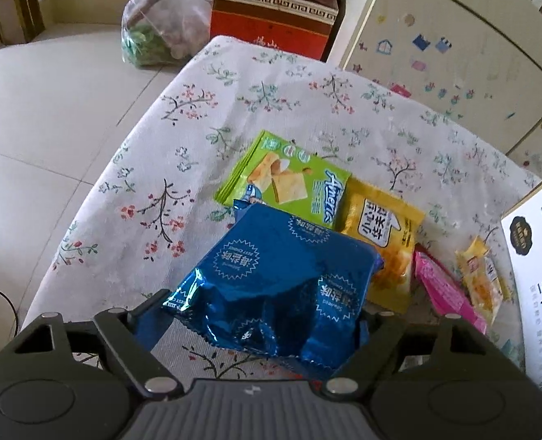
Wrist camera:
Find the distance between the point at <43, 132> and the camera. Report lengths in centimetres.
50cm
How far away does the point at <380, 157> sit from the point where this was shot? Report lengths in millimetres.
254mm
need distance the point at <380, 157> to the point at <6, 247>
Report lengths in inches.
23in
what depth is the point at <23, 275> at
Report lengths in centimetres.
38cm
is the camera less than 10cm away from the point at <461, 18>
No
